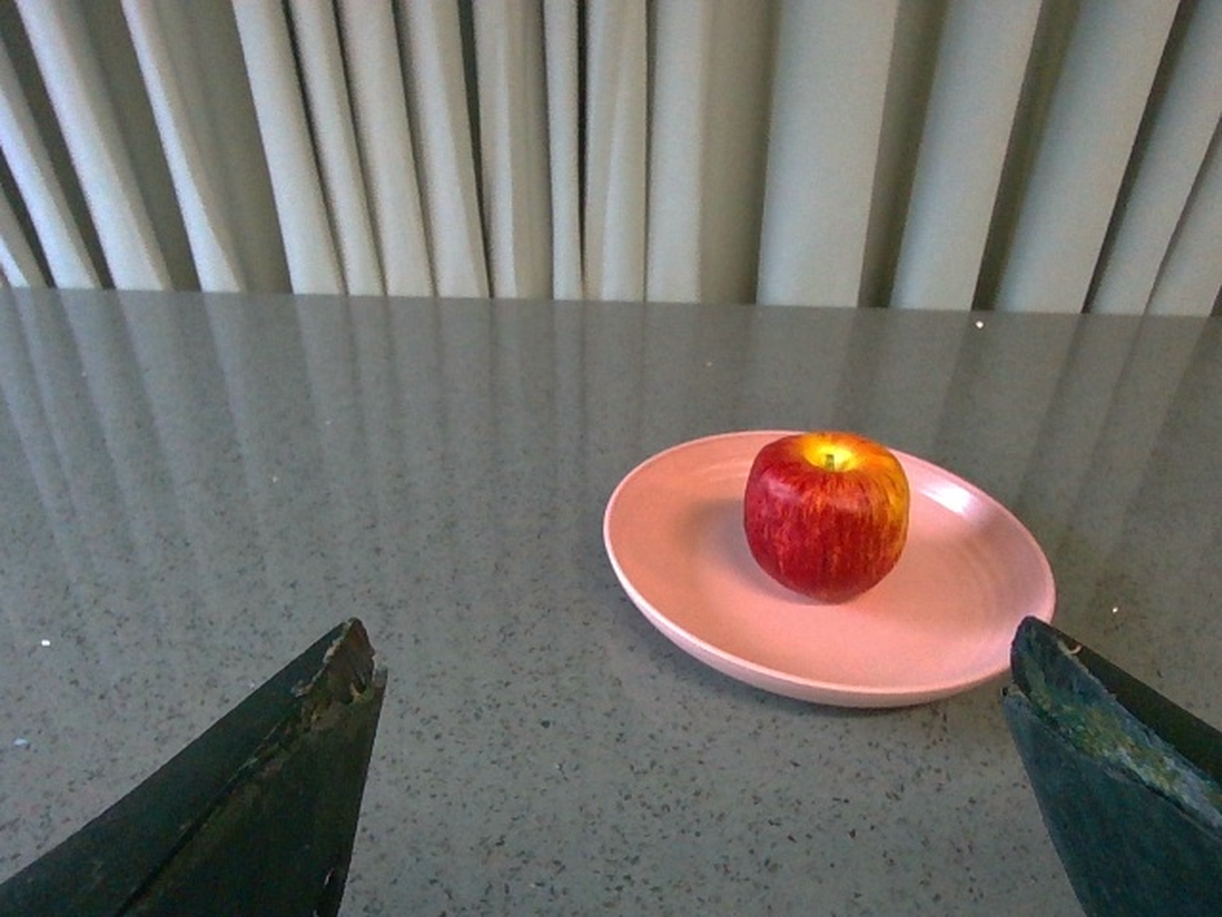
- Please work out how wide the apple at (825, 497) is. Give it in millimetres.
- Around 67 mm, I'd say.
